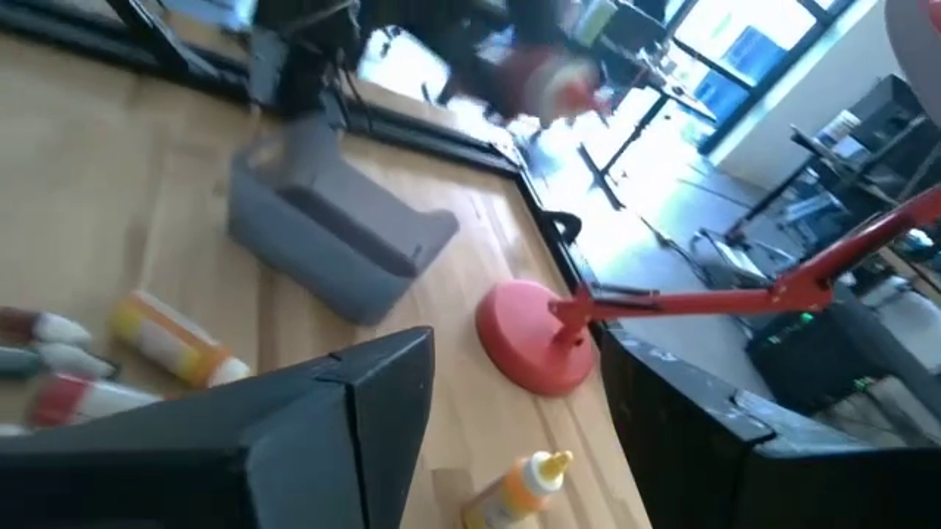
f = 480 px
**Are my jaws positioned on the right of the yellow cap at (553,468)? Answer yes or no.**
No.

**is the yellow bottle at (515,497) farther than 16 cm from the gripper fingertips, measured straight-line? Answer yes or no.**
Yes.

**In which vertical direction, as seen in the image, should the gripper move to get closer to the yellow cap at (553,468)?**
down

